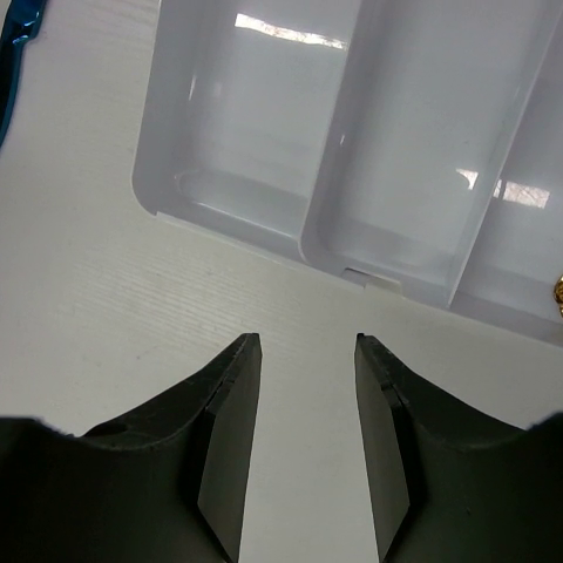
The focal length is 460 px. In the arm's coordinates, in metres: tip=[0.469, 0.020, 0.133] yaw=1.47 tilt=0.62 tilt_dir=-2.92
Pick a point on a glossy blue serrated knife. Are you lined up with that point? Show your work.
Glossy blue serrated knife: at (21, 26)
Where the gripper would land if lowered vertically: (348, 272)
Offset right in the picture ≈ -0.203 m
Offset up in the picture ≈ 0.134 m
Picture right, in the arm's axes = (cos(yaw), sin(yaw)) = (cos(1.47), sin(1.47)) = (0.101, 0.995)
Picture up, in the arm's axes = (-sin(yaw), cos(yaw)) = (-0.995, 0.101)
Move = offset right * picture right + offset up * picture up = -0.203 * (0.101, 0.995) + 0.134 * (-0.995, 0.101) = (-0.154, -0.188) m
New position = tip + move = (0.469, 0.020) + (-0.154, -0.188) = (0.315, -0.168) m
Distance to move = sqrt((-0.154)^2 + (-0.188)^2) = 0.243 m
Lined up (within 0.02 m)? 0.243 >= 0.02, so no
